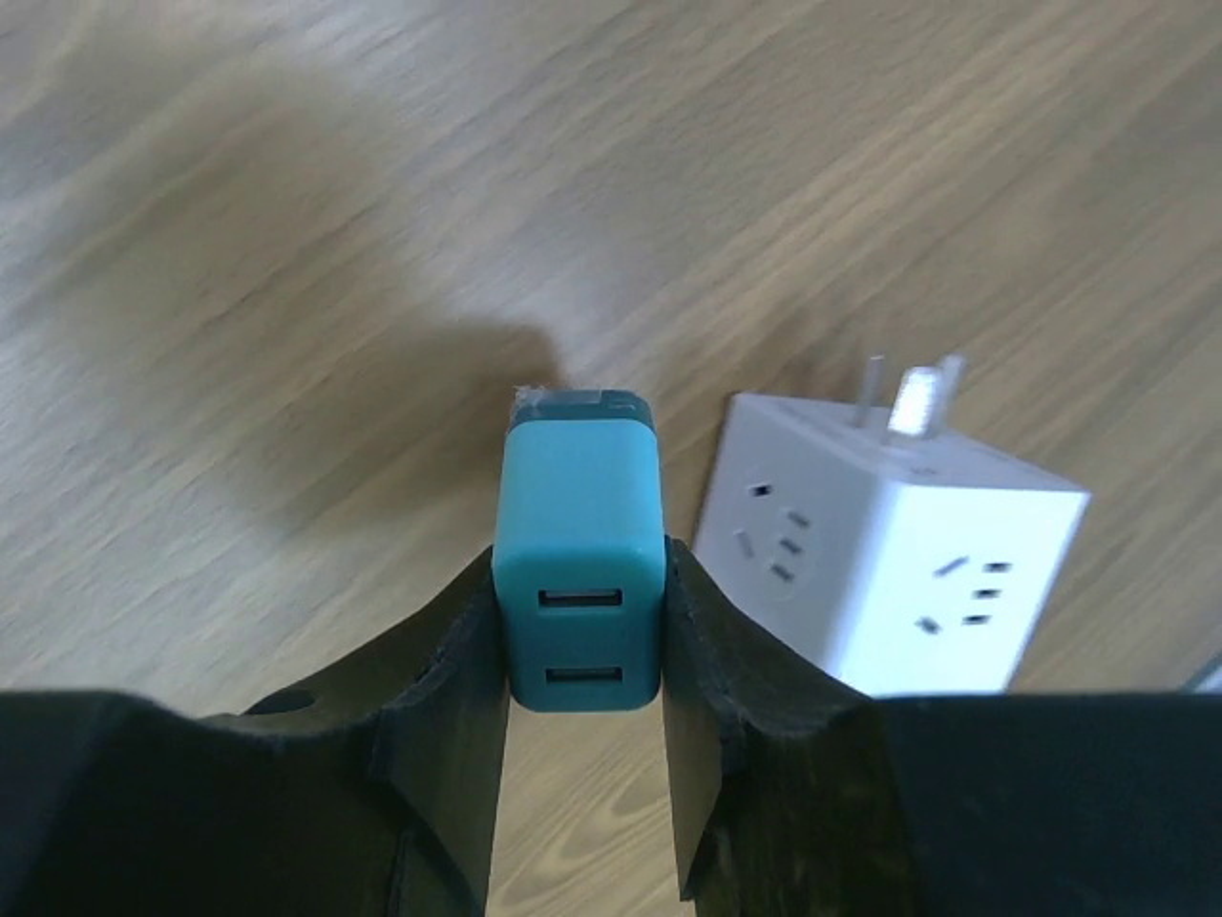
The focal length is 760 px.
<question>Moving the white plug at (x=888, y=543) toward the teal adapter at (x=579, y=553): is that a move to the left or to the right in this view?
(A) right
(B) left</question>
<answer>B</answer>
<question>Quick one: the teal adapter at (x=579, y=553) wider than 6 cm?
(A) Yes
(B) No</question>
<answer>B</answer>
